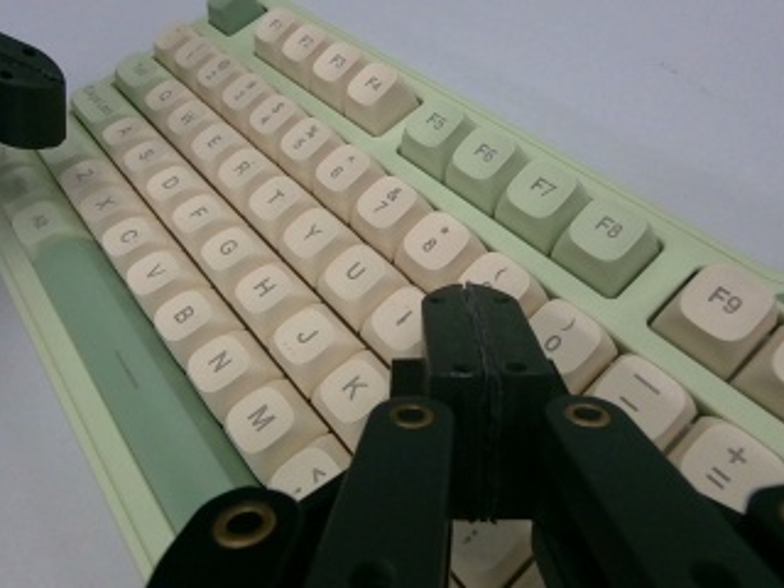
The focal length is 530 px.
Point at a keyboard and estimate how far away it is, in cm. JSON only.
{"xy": [275, 187], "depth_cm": 15.2}
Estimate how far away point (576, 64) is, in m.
0.213
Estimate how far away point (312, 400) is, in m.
0.119
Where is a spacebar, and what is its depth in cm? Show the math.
Location: (189, 461)
Edge pixels: (101, 394), (166, 356)
Span in the image = √((166 - 101)² + (394 - 356)²) = 75 px
Real span ≈ 1.7 cm
Distance = focal length · real span / span in the image = 530 · 1.7 / 75 = 12.0 cm
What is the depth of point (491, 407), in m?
0.073
